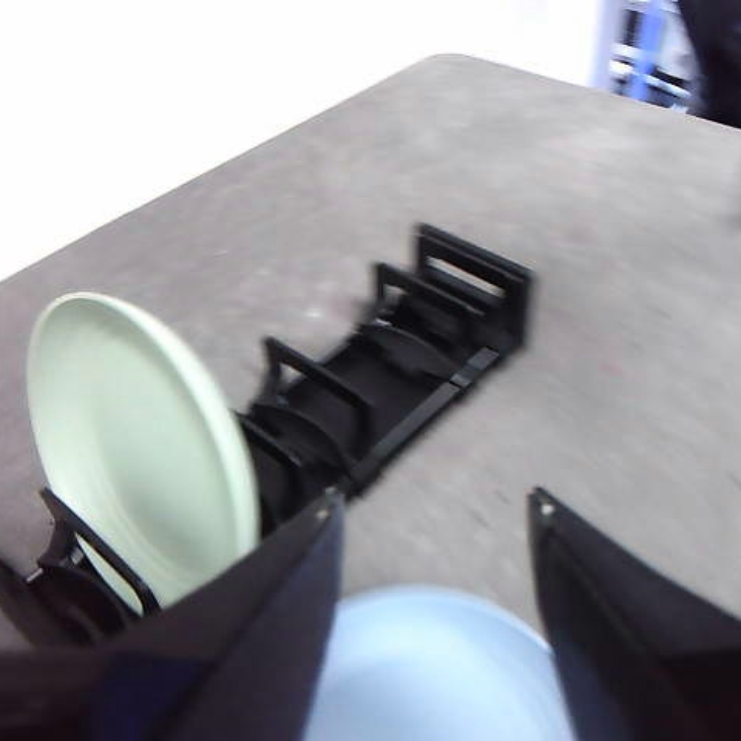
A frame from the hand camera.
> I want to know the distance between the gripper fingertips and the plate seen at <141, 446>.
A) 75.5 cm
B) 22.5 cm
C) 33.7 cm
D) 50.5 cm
C)
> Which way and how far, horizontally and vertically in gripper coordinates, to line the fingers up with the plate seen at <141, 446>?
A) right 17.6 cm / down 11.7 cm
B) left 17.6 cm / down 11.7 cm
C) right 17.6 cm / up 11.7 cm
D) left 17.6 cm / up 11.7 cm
B)
